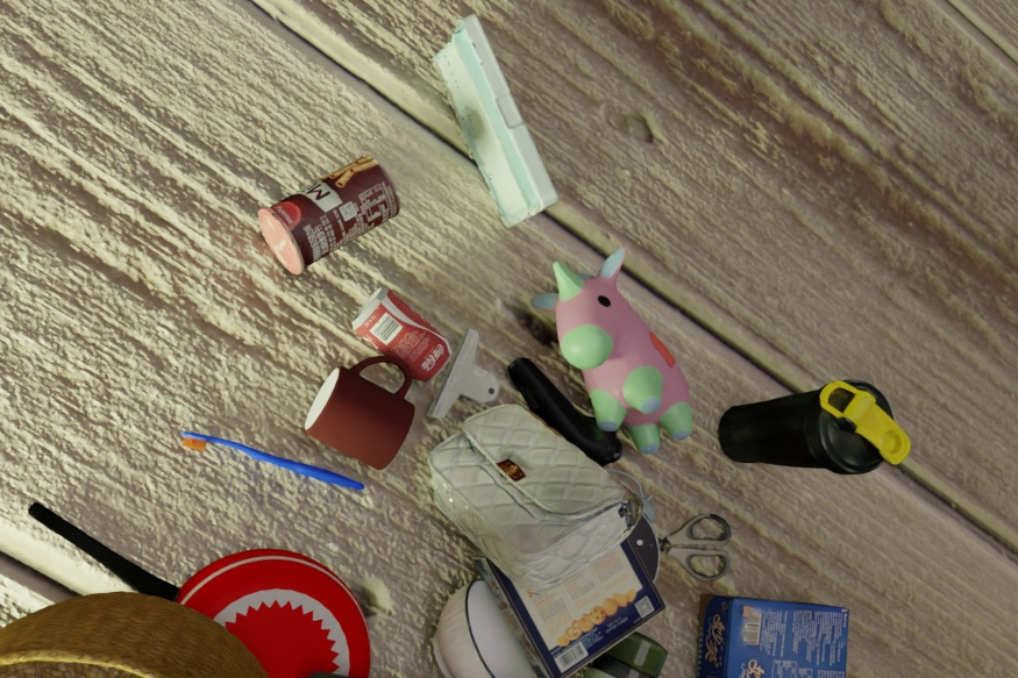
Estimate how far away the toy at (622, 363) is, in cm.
112.5
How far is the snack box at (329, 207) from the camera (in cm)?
103.9
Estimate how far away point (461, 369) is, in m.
1.069
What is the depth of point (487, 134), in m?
1.054
